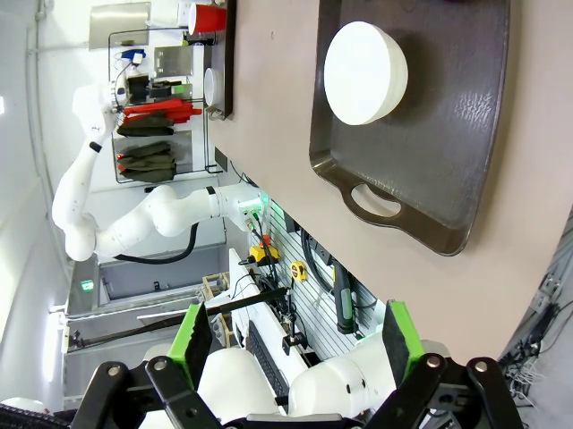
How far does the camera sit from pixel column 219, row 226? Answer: 449 cm
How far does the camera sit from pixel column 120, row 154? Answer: 380 cm
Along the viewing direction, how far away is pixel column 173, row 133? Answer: 407 cm
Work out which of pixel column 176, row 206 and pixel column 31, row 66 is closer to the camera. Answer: pixel column 176, row 206
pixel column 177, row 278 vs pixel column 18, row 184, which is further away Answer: pixel column 177, row 278
